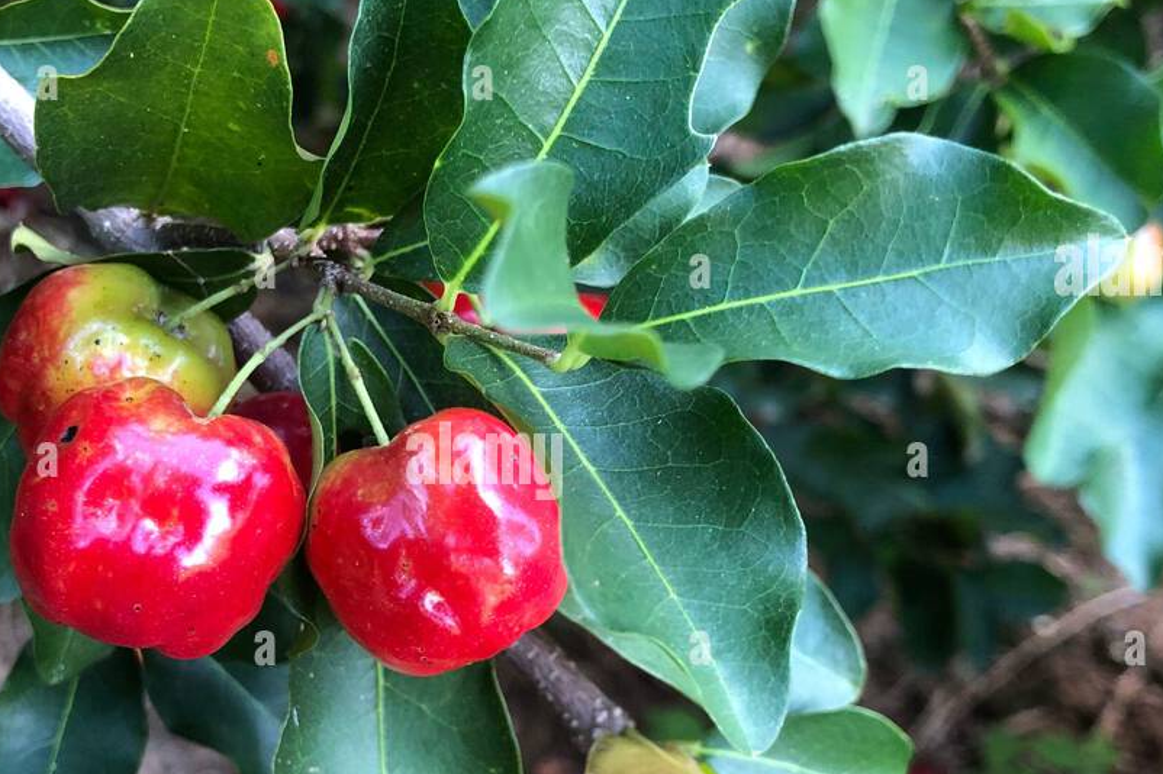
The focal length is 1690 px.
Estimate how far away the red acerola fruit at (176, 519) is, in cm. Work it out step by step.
Edges: (22, 471), (282, 572)
Actual size ≈ 2.1 cm
Size in the image = √((282 − 22)² + (572 − 471)²) = 279 px
Depth = focal length × actual size ÷ size in the image = 1690 × 2.1 ÷ 279 = 12.7 cm
